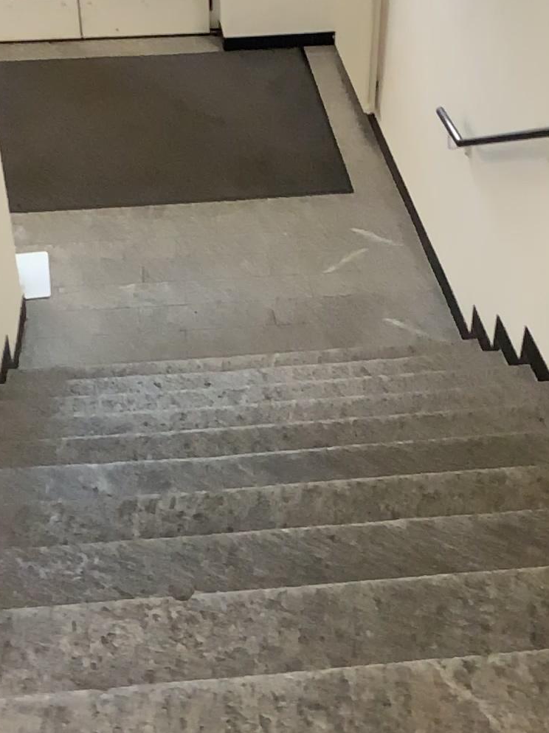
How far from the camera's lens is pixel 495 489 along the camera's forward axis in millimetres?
2729

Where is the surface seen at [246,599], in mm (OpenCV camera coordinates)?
(-50, 418, 2120)

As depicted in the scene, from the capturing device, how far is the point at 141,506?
2729 millimetres

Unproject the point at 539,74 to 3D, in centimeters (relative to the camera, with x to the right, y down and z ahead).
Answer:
(87, -96, 383)

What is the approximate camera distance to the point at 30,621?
2049 millimetres

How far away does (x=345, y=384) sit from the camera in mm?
4145

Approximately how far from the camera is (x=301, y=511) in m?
2.65

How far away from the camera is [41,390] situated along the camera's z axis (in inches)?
166

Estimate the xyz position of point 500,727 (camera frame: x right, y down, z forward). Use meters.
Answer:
(0.31, 0.50, 1.65)

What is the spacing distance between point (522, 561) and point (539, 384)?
6.14 feet

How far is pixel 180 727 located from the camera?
5.43ft

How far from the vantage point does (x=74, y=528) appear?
256 cm

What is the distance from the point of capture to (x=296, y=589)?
2159mm
